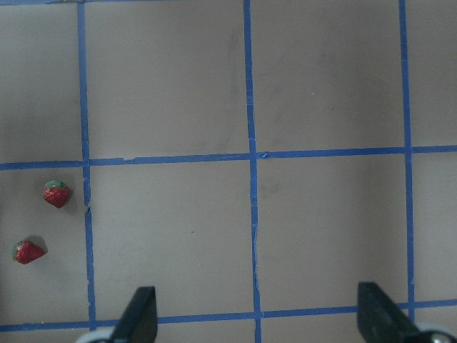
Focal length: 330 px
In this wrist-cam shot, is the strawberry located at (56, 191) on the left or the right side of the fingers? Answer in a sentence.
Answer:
To center on the strawberry located at (56, 191), the arm must translate left.
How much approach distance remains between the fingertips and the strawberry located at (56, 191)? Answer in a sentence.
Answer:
For the fingertips to be even with the strawberry located at (56, 191), the arm must advance 11.5 inches.
